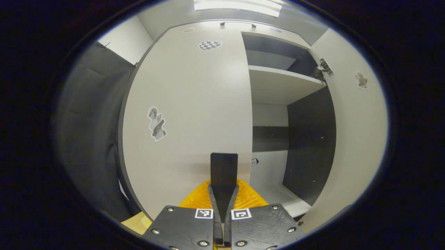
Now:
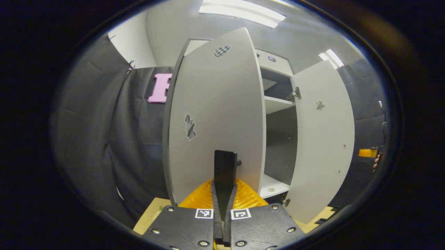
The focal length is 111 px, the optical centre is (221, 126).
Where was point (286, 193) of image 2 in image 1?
[303, 215]
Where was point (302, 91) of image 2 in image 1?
[330, 64]
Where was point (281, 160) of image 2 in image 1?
[308, 171]
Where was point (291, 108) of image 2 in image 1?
[323, 90]
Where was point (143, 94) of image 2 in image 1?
hidden
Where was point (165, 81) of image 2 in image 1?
hidden
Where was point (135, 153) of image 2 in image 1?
hidden
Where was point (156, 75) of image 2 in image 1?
hidden
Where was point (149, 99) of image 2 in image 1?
hidden
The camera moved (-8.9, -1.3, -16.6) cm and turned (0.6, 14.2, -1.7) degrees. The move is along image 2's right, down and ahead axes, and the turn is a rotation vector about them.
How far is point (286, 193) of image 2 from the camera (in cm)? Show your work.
In image 1: (303, 215)
Lens distortion: too large to triangulate
Depth by eye ~ 39.9 cm
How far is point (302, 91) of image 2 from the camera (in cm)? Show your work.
In image 1: (330, 64)
Lens distortion: too large to triangulate
Depth by eye ~ 35.8 cm
